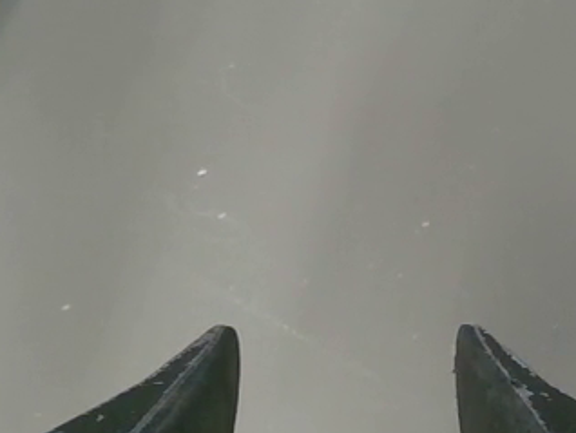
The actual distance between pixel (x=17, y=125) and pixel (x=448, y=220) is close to 22.1 cm.
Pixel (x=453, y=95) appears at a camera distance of 25.3 cm.
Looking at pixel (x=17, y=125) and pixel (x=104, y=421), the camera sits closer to pixel (x=104, y=421).
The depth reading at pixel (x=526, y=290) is 23.3 cm.
